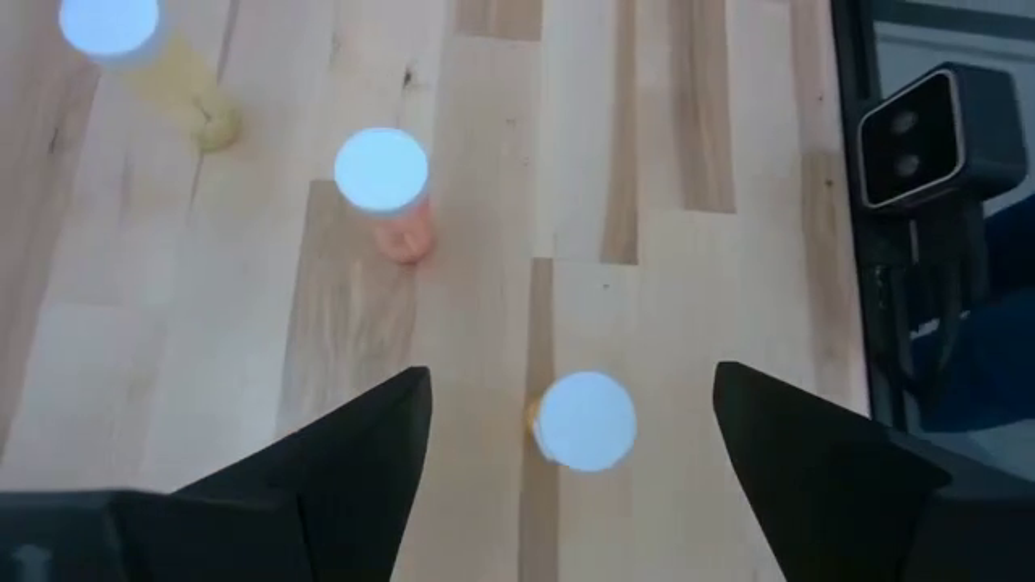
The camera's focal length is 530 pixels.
> Asked which side of the white cap at (x=584, y=429) the bottle at (x=382, y=159) is on, which answer would be the truth, right or left?
Options: right | left
left
> Which direction should the bottle at (x=382, y=159) be nudged, right or left, to bring it sideways toward the white cap at (x=584, y=429) in the picture?
Options: right | left
right
